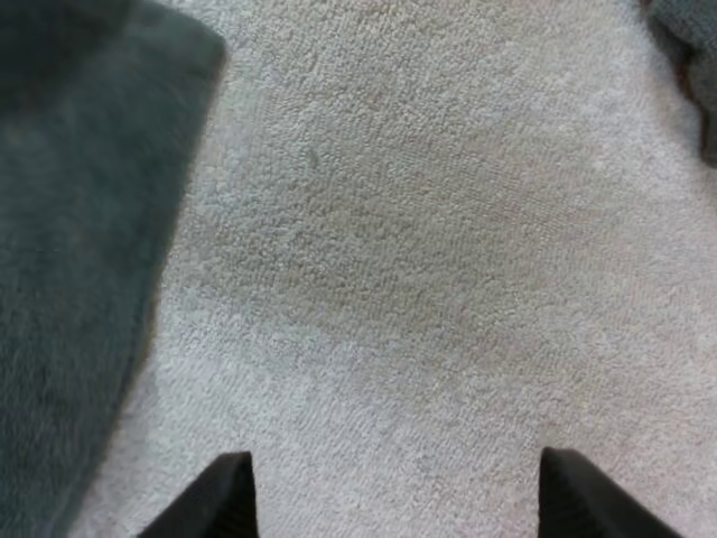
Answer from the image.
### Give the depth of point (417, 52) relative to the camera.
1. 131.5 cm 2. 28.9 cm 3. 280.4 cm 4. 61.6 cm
2. 28.9 cm

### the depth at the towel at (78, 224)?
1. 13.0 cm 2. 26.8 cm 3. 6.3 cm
2. 26.8 cm

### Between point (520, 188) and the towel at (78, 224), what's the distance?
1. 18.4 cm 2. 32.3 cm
1. 18.4 cm

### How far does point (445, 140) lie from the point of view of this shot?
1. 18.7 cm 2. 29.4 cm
2. 29.4 cm

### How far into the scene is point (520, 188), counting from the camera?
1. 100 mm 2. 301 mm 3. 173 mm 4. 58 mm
2. 301 mm

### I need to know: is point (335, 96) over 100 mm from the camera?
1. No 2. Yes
2. Yes

